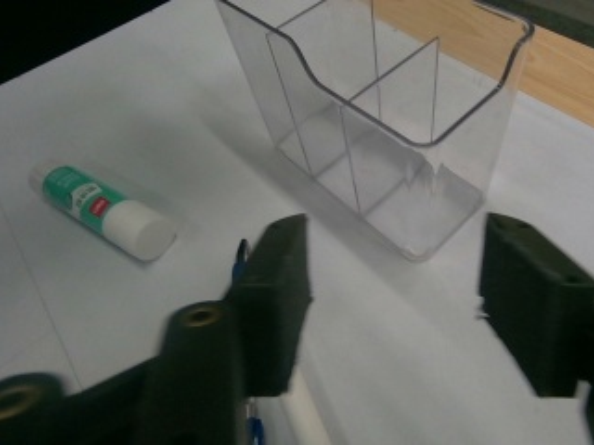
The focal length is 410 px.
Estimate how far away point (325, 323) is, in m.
0.19
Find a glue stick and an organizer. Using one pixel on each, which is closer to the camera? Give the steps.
Glue stick: pixel (140, 230), depth ≈ 20.7 cm
Organizer: pixel (383, 97), depth ≈ 25.6 cm
Depths: 20.7 < 25.6
Answer: glue stick
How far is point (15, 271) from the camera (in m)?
0.23
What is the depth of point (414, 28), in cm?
21.6
